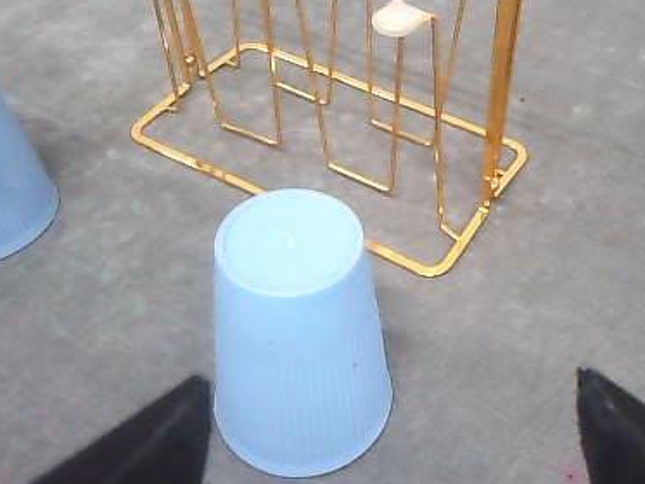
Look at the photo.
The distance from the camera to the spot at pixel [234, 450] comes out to 35 cm.
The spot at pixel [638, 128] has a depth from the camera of 49 cm.
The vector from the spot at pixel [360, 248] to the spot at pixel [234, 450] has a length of 12 cm.
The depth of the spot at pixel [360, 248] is 29 cm.
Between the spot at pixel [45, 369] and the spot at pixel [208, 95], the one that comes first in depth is the spot at pixel [45, 369].
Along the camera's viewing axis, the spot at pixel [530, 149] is 48 cm out.
